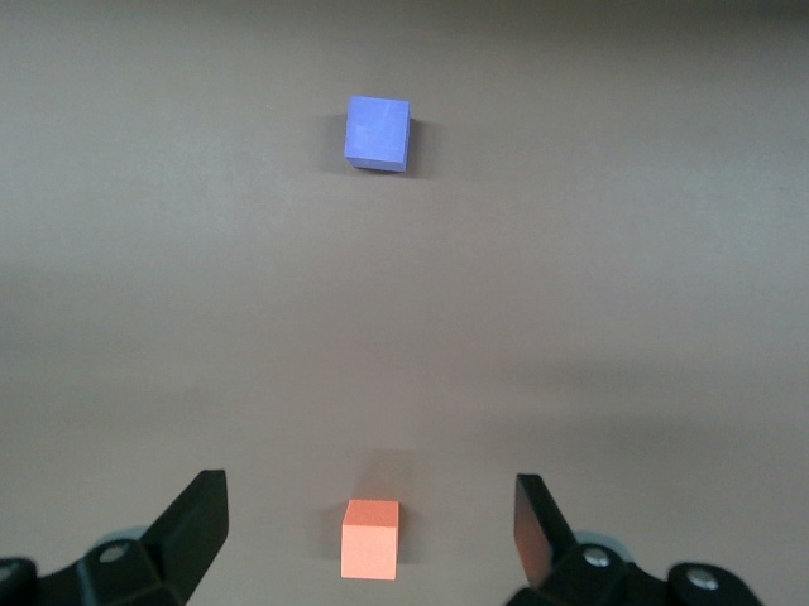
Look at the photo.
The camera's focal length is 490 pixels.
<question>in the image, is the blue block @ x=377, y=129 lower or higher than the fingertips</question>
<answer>higher</answer>
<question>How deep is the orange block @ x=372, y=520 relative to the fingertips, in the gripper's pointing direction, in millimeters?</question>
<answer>363</answer>
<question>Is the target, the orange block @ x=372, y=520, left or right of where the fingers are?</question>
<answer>left</answer>
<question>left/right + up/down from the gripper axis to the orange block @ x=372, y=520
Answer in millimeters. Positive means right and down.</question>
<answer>[-26, 228]</answer>
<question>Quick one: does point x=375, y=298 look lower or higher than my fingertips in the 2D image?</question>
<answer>higher</answer>
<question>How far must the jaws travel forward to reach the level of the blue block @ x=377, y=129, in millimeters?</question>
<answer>348</answer>
